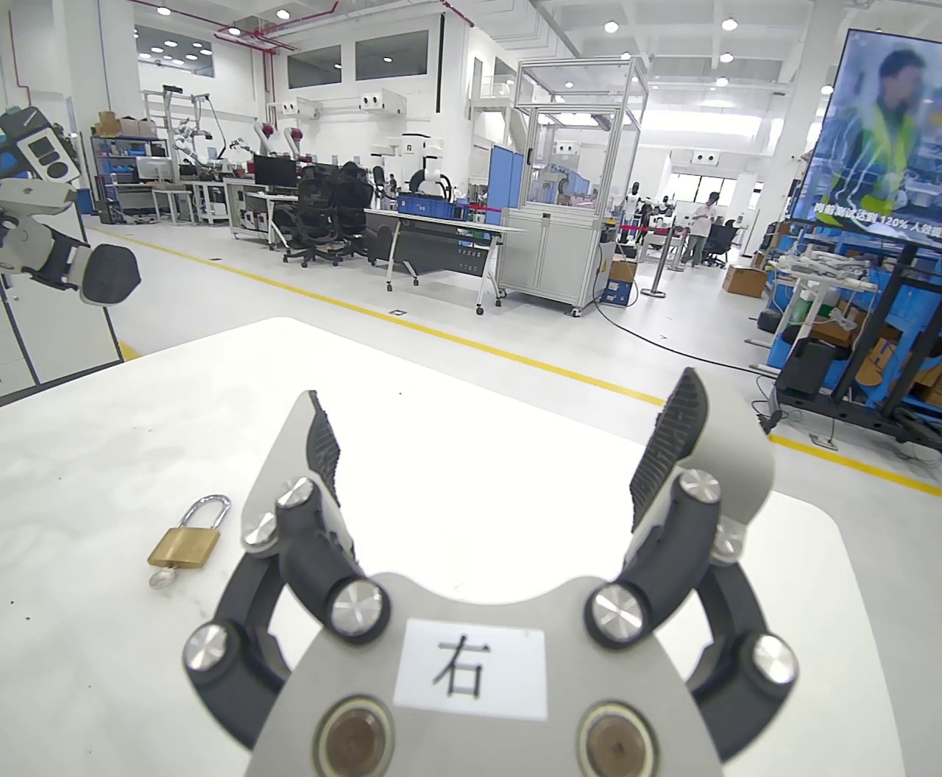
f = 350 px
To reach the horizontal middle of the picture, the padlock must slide right.
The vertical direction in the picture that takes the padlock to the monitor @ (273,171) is up.
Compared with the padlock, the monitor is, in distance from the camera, farther.
